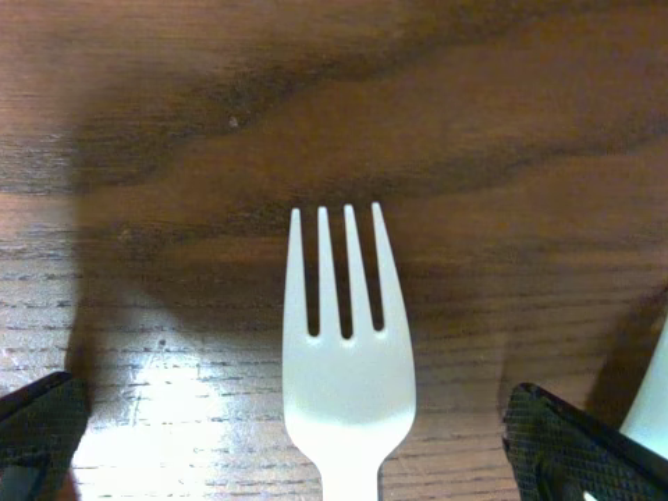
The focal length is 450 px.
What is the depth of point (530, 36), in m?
0.081
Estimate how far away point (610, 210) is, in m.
0.090
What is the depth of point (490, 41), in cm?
8.1
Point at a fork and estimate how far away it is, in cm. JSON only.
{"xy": [348, 376], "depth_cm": 8.9}
